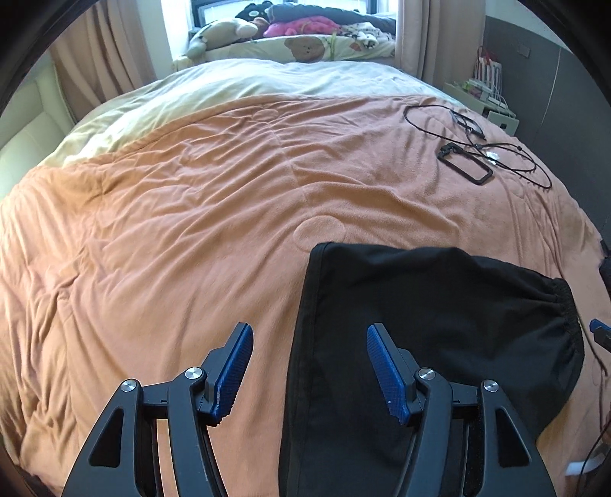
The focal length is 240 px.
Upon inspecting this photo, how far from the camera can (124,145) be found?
38.1 cm

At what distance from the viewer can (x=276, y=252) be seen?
240 mm

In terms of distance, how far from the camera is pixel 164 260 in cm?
23.9

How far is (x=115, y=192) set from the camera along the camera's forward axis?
1.080 ft

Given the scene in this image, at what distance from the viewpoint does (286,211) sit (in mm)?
272

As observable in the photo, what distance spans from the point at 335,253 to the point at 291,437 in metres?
0.163

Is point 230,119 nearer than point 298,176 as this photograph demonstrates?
No

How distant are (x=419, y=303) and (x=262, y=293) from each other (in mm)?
145

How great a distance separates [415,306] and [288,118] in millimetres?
425

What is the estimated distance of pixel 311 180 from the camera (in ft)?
0.987

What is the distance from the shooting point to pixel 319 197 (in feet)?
0.919

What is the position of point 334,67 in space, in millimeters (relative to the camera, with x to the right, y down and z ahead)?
(123, -836, 741)

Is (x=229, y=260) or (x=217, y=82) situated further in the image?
(x=217, y=82)

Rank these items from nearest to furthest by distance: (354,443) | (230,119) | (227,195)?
(354,443) < (227,195) < (230,119)

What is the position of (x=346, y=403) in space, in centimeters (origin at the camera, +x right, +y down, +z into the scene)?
(3.1, 10.9, 15.7)

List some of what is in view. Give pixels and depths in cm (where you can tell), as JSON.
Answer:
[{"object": "nightstand", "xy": [490, 107]}, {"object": "orange blanket", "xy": [183, 237], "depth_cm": 25.6}]

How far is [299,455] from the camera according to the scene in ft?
0.456

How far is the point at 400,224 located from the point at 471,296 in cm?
11.4
